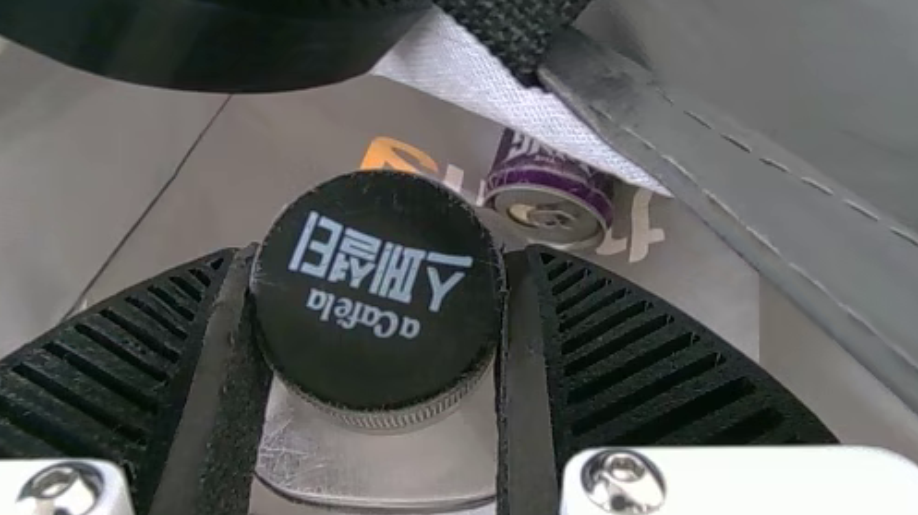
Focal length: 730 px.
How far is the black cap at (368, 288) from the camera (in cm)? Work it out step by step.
Actual size ~ 3.7 cm
Edges: (272, 231), (489, 361)
Size in pixels = sqrt((489 - 272)**2 + (361 - 231)**2) = 253 px
Depth = focal length * actual size / size in pixels = 730 * 3.7 / 253 = 10.7 cm
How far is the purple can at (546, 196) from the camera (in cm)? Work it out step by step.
Actual size ~ 5.3 cm
Edges: (492, 170), (609, 226)
Size in pixels = sqrt((609 - 492)**2 + (226 - 170)**2) = 130 px
Depth = focal length * actual size / size in pixels = 730 * 5.3 / 130 = 29.8 cm
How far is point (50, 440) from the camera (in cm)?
7.8
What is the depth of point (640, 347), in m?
0.090
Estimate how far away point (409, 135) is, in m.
0.373
